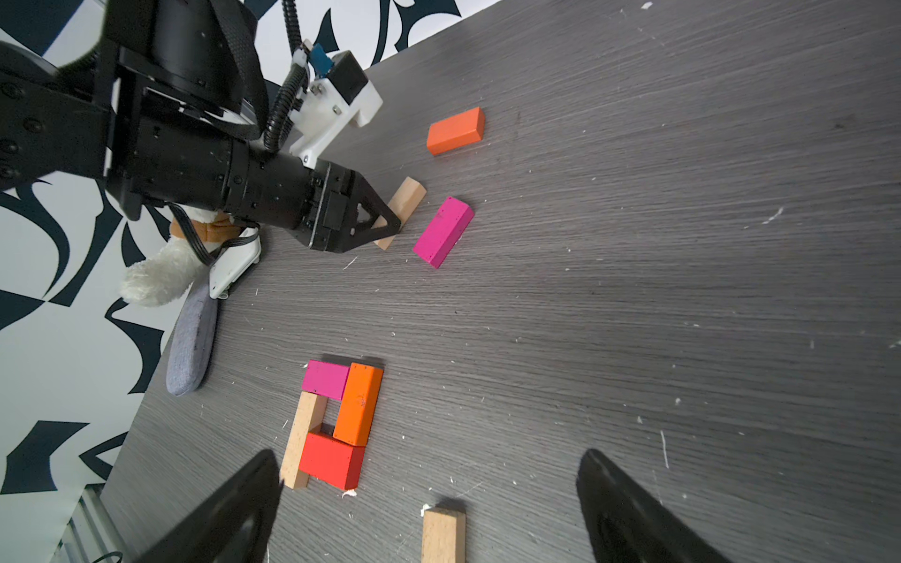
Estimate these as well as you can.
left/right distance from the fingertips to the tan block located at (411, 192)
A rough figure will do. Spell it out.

Three centimetres left

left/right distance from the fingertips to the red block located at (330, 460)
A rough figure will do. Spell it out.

Nine centimetres left

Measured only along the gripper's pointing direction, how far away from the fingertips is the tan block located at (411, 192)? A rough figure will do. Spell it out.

Twenty-seven centimetres

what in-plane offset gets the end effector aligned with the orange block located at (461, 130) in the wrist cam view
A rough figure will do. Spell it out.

Two centimetres right, then eight centimetres up

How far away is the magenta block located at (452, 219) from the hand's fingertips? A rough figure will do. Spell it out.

Twenty-two centimetres

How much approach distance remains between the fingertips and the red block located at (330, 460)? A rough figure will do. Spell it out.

Eleven centimetres

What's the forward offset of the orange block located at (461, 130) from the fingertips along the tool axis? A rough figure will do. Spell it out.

Twenty-nine centimetres

